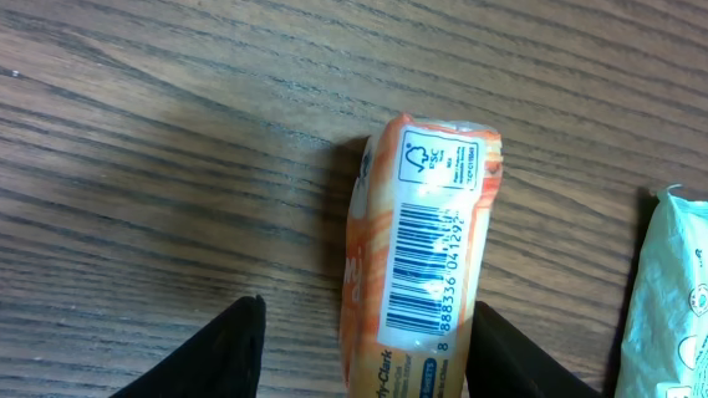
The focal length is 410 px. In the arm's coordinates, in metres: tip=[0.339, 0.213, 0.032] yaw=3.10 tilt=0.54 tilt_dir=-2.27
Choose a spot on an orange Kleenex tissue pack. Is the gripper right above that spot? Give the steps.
Orange Kleenex tissue pack: at (428, 179)
Where the gripper would land: (365, 320)
Error right in the picture ≈ 0.008 m
Error up in the picture ≈ 0.034 m
Picture right, in the arm's axes = (cos(yaw), sin(yaw)) = (cos(3.10), sin(3.10)) = (-0.999, 0.042)
Picture up, in the arm's axes = (-sin(yaw), cos(yaw)) = (-0.042, -0.999)
Move = error right × picture right + error up × picture up = 0.008 × (-0.999, 0.042) + 0.034 × (-0.042, -0.999) = (-0.009, -0.034) m
Target = tip + move = (0.339, 0.213) + (-0.009, -0.034) = (0.330, 0.179) m
Distance to move = √((-0.009)² + (-0.034)²) = 0.035 m
Lined up (within 0.02 m)? 0.035 ≥ 0.02, so no
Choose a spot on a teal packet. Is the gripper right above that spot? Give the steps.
Teal packet: at (697, 254)
Where the gripper would land: (365, 320)
Error right in the picture ≈ 0.141 m
Error up in the picture ≈ 0.004 m
Picture right, in the arm's axes = (cos(yaw), sin(yaw)) = (cos(3.10), sin(3.10)) = (-0.999, 0.042)
Picture up, in the arm's axes = (-sin(yaw), cos(yaw)) = (-0.042, -0.999)
Move = error right × picture right + error up × picture up = 0.141 × (-0.999, 0.042) + 0.004 × (-0.042, -0.999) = (-0.141, 0.002) m
Target = tip + move = (0.339, 0.213) + (-0.141, 0.002) = (0.198, 0.215) m
Distance to move = √((-0.141)² + 0.002²) = 0.141 m
Lined up (within 0.02 m)? 0.141 ≥ 0.02, so no
